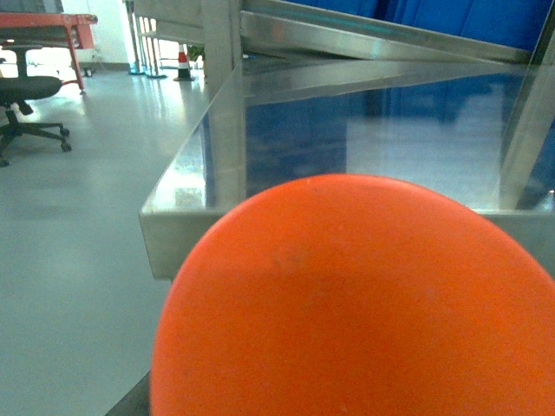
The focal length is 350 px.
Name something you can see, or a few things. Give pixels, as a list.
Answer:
- black office chair [27, 109]

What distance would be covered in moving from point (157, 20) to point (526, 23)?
0.728 meters

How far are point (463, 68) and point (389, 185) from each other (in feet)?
2.174

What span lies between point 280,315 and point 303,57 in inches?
27.03

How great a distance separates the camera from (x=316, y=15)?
657mm

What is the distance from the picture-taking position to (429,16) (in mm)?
693

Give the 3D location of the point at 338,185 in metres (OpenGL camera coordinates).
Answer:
(0.011, 0.006, -0.072)

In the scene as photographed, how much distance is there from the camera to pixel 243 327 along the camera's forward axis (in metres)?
0.060

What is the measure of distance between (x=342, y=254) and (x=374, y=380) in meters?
0.021

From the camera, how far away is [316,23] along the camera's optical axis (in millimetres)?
663

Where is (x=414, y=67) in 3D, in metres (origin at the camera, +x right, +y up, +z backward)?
(0.230, 0.262, -0.615)

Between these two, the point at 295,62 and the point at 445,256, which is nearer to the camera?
the point at 445,256

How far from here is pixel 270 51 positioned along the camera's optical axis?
0.664 meters

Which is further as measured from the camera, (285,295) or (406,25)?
(406,25)

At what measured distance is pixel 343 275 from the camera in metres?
0.061

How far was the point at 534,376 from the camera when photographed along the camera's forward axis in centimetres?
5.3

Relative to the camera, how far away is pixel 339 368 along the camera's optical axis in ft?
0.185
